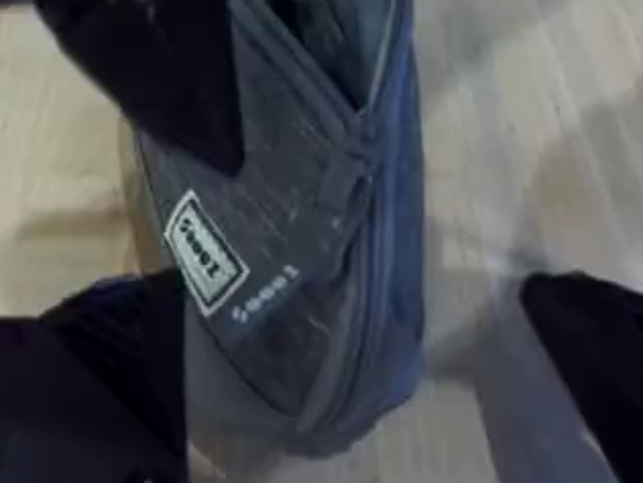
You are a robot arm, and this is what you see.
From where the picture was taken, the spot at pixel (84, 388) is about 138mm away.
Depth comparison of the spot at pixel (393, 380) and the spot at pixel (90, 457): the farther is the spot at pixel (393, 380).
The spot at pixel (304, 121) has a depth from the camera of 204mm.
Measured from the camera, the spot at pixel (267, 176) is 204mm away.
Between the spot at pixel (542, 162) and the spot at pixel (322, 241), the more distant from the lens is the spot at pixel (542, 162).
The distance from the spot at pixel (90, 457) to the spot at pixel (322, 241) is 89mm.
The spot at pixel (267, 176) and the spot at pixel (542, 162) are 167mm apart.
